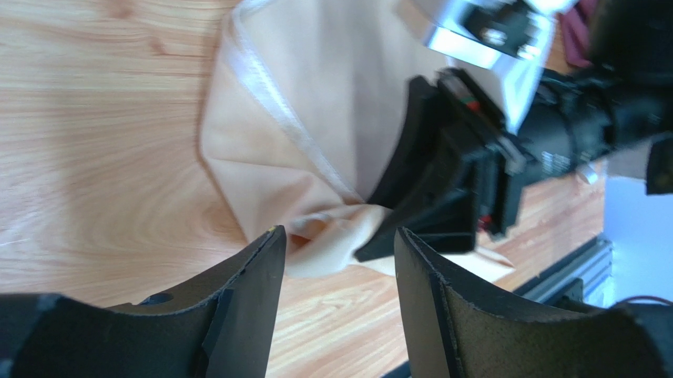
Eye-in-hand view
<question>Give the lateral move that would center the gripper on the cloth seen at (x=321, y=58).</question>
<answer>I'd say 1.4 cm left.</answer>
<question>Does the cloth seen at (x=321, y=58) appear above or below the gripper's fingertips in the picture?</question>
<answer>In the picture, the cloth seen at (x=321, y=58) is above the gripper's fingertips.</answer>
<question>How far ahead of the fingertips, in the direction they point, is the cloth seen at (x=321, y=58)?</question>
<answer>13.7 cm from the fingertips.</answer>
